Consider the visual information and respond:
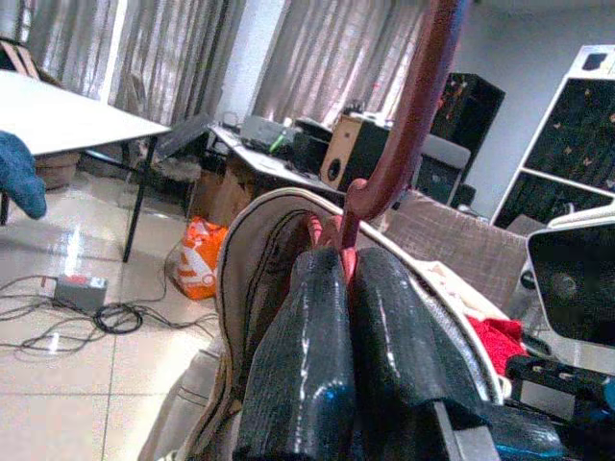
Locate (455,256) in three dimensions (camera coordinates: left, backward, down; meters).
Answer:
(-0.394, -1.060, 0.077)

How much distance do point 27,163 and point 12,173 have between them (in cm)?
4.6

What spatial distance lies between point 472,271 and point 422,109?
1071 mm

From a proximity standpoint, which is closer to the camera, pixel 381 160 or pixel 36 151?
pixel 381 160

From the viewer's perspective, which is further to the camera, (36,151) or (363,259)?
(36,151)

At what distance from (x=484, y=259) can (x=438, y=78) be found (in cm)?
108.1

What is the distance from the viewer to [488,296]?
1.02 m

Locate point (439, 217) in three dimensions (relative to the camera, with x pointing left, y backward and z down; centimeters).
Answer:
(-36.1, -108.9, -3.2)

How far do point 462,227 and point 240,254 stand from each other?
1.01 m

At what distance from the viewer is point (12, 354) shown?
3.710 ft

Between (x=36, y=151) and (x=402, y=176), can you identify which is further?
(x=36, y=151)

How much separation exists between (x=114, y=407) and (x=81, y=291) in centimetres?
46.4

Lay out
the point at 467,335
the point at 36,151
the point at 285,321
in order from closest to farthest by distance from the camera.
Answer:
1. the point at 285,321
2. the point at 467,335
3. the point at 36,151

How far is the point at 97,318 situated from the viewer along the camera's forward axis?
4.545 ft

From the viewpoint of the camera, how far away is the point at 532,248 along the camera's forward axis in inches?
7.17

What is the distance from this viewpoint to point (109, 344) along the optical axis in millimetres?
1305

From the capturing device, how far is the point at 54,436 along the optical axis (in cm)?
97.2

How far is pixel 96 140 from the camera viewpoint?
3.453ft

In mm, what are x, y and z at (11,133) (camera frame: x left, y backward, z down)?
(582, -755, -184)

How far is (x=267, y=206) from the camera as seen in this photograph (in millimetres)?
153

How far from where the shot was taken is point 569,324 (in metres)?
0.17

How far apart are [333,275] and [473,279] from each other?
1.06 metres

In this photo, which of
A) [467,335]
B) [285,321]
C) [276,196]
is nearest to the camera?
[285,321]
